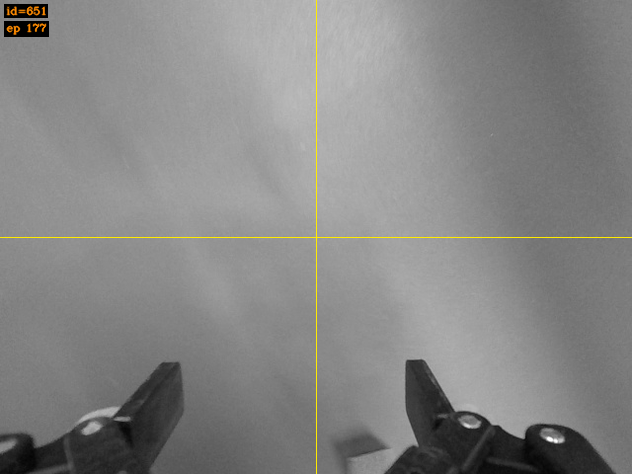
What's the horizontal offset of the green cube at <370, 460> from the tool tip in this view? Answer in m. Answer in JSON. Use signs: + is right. {"right_m": 0.054}
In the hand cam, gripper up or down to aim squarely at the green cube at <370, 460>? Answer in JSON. {"result": "down"}
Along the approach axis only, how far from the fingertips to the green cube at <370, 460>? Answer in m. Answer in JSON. {"result_m": 0.148}
